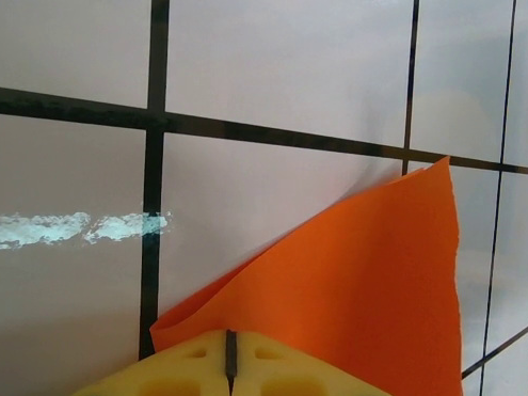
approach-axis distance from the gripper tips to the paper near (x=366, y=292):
32 millimetres
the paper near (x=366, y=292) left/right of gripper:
Right
